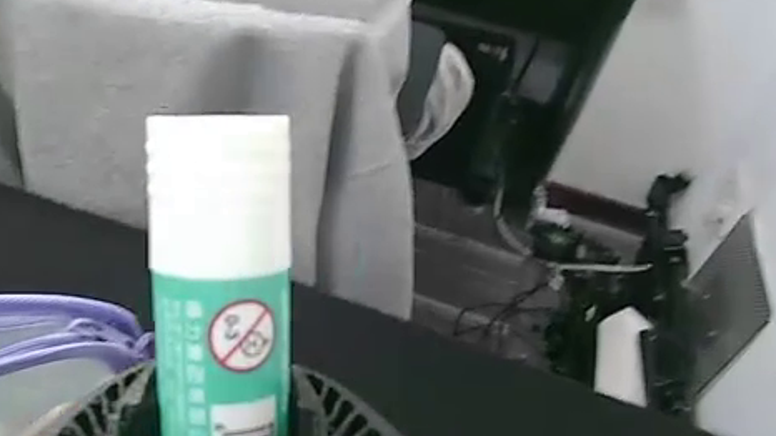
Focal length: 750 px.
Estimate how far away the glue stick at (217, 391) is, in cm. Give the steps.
Physical size ≈ 2.2 cm
Edges: (157, 391), (290, 391)
Apparent size = 290 - 157 = 133 px
Depth = focal length × physical size / apparent size = 750 × 2.2 / 133 = 12.4 cm
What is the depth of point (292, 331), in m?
0.544
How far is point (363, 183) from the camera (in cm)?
63.3
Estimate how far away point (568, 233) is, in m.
1.765
